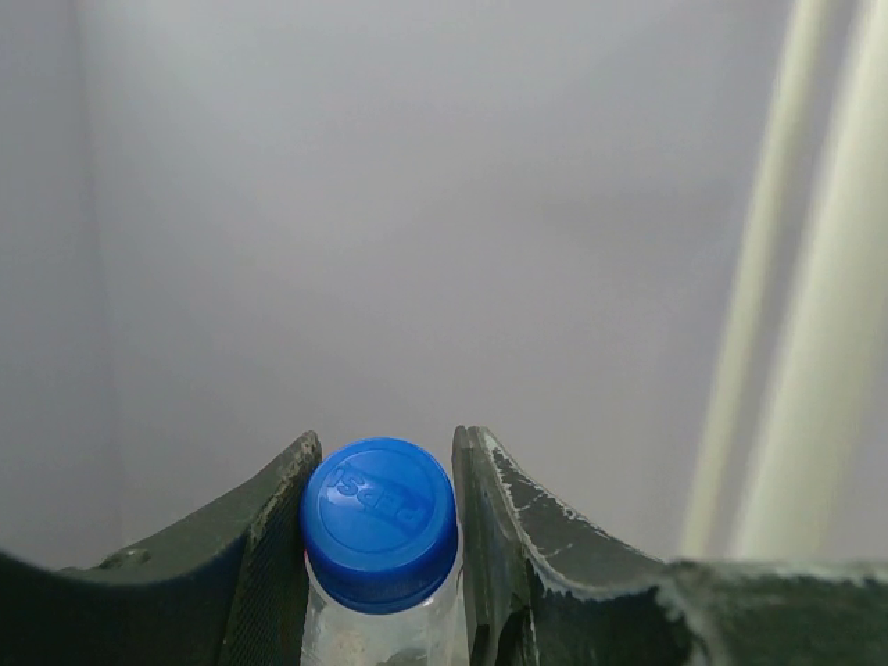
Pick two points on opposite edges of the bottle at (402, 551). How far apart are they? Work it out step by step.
Physical size ≈ 2.7 cm
Opposite edges: (307, 553), (460, 551)
Apparent size = √((460 − 307)² + (553 − 551)²) = 153 px
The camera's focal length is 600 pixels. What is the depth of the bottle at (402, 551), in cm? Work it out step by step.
Depth = focal length × physical size / apparent size = 600 × 2.7 / 153 = 10.6 cm
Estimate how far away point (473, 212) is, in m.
0.586
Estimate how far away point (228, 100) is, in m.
0.606
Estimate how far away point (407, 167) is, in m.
0.587
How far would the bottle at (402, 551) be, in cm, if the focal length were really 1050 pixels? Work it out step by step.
Depth = focal length × physical size / apparent size = 1050 × 2.7 / 153 = 18.5 cm
